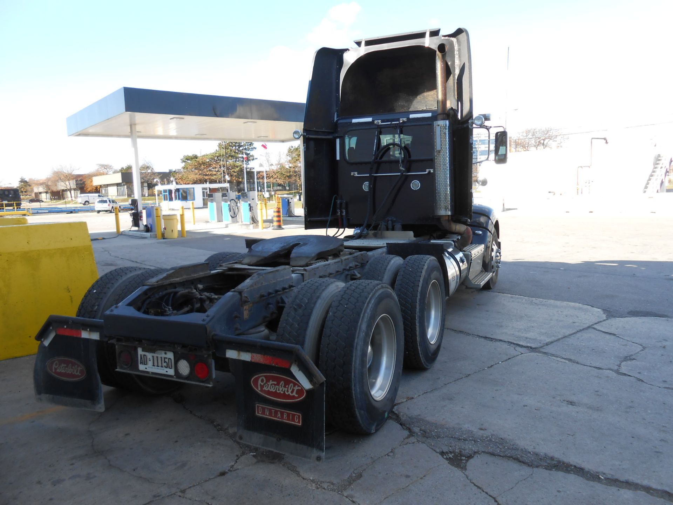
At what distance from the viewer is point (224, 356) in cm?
294

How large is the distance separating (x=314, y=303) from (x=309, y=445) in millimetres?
919

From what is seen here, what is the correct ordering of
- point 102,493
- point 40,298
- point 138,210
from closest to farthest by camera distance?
1. point 102,493
2. point 40,298
3. point 138,210

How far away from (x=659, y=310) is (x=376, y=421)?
5.12 metres

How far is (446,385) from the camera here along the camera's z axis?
14.1 ft

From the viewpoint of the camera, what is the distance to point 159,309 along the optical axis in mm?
3670

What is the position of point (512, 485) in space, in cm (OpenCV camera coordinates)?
(99, 131, 283)

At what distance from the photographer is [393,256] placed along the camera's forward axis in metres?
4.95

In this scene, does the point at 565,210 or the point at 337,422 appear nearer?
the point at 337,422

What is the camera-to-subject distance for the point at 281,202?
25.7 m

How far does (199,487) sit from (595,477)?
227cm

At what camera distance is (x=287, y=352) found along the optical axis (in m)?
2.73

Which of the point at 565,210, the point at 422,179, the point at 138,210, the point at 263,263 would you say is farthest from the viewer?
the point at 565,210

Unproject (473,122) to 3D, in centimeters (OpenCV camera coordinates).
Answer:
(171, -161, 629)

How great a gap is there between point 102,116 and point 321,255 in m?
16.2

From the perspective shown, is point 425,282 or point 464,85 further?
point 464,85

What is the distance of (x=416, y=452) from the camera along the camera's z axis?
10.5 ft

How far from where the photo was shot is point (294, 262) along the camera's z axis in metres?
4.31

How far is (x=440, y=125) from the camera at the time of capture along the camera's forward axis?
20.1 feet

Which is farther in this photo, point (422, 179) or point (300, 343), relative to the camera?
point (422, 179)

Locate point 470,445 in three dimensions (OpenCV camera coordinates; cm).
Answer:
(87, 126, 329)

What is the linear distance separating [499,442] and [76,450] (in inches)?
110

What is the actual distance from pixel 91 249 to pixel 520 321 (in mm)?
5258
